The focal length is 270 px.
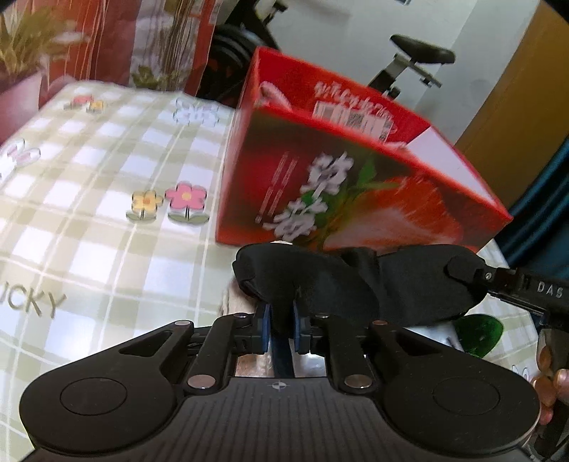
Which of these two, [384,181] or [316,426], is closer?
[316,426]

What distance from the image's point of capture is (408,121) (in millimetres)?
361

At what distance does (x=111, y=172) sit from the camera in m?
0.229

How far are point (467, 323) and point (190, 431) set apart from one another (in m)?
0.272

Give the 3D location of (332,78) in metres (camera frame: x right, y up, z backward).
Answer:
(0.071, 0.224, -0.312)

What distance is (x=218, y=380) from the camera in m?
0.060

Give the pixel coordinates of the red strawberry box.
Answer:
[356,199]

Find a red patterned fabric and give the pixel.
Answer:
(107, 36)

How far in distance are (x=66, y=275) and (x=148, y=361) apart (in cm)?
15.4

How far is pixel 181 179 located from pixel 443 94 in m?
1.110

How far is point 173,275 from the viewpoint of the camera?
0.627 ft

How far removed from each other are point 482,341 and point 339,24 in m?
1.254

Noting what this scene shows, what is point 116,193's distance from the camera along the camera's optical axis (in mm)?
217

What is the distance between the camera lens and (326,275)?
17.4 cm

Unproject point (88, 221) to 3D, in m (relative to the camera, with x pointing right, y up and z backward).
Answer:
(-0.167, 0.017, -0.188)

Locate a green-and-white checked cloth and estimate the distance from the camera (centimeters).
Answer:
(107, 178), 22.3 centimeters

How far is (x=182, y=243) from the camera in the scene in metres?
0.213

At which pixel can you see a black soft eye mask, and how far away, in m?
(409, 284), 0.196 m

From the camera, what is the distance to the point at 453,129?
0.704 metres

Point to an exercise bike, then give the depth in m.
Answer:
[420,57], 0.653 m

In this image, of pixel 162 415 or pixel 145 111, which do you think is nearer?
pixel 162 415

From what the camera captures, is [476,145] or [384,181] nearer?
[384,181]
